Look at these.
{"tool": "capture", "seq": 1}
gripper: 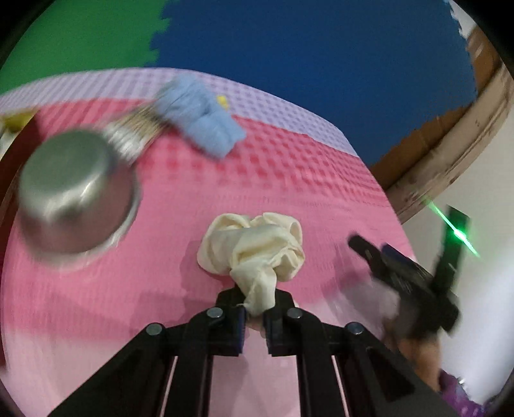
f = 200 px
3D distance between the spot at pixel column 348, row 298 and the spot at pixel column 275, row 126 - 28.3 centimetres
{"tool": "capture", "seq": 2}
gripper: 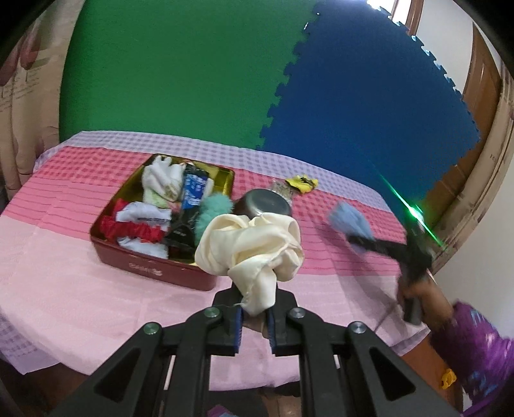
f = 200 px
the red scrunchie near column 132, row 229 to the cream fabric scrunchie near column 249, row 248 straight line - 21.3 centimetres
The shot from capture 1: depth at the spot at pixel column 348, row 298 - 18.5 centimetres
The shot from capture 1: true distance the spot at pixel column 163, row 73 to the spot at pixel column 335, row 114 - 48.6 centimetres
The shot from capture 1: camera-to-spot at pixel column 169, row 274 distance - 12.5 centimetres
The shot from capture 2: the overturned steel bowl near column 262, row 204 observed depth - 35.1 centimetres
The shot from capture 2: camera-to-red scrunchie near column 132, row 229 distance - 23.3 centimetres
